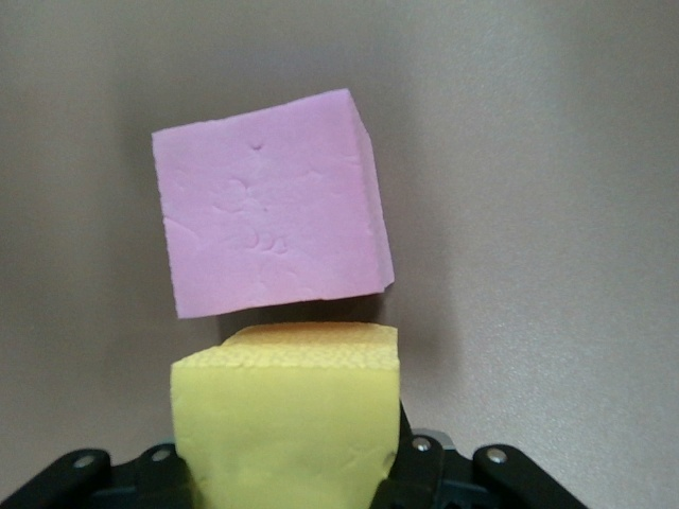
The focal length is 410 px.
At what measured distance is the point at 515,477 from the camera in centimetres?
9.7

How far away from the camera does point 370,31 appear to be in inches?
6.82

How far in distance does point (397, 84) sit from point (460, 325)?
0.103 m

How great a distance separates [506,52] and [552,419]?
5.83 inches

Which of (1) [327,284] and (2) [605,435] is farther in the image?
(2) [605,435]

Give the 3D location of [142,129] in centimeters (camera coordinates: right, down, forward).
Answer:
(-9.3, -5.9, 19.1)

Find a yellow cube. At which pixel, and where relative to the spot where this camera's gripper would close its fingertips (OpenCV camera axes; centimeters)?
[286, 419], offset (-0.2, -2.1, -6.8)

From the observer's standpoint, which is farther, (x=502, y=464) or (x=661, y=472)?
(x=661, y=472)

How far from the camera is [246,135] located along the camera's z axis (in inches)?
4.76

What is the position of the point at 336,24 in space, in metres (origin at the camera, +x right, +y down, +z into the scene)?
(-0.002, -0.099, 0.175)

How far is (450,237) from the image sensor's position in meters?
0.168

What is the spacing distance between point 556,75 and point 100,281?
0.219 meters

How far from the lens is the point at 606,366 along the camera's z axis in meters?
0.158

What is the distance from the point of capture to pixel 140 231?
19.1 centimetres

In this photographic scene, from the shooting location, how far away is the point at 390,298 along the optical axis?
0.563ft

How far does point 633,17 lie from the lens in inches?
6.18

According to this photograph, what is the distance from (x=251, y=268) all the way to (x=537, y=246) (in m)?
0.112

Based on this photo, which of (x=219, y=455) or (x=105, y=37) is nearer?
(x=219, y=455)
